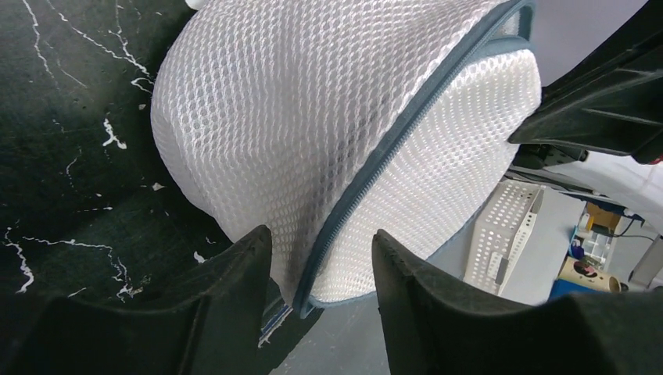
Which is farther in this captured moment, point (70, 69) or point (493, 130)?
point (493, 130)

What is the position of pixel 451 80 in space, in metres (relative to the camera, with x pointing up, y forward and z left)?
(0.036, 0.110, -0.041)

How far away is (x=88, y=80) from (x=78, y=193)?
2.02 inches

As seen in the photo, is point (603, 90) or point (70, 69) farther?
point (603, 90)

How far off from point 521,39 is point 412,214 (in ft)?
0.296

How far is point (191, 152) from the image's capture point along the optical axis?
14.7 centimetres

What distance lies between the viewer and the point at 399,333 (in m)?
0.090

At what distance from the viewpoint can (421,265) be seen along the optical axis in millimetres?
96

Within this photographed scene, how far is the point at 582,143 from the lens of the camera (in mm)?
195

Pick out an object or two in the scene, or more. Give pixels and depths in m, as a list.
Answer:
- grey-blue zipper (406, 133): 0.108 m

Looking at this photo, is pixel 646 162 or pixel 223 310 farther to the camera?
pixel 646 162

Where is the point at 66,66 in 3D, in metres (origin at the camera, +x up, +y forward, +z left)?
(0.051, 0.138, 0.107)

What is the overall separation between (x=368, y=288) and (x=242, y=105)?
0.116 meters

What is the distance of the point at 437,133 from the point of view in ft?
0.470

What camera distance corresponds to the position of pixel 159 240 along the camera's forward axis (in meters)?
0.193

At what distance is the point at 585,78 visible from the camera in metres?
0.172

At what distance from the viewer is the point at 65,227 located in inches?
6.10

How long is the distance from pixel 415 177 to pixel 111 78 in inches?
5.72
